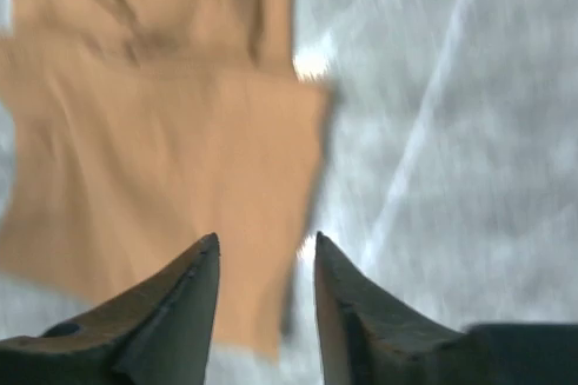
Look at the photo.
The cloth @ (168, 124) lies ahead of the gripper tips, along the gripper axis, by 11.3 centimetres.
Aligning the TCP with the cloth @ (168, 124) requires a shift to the left.
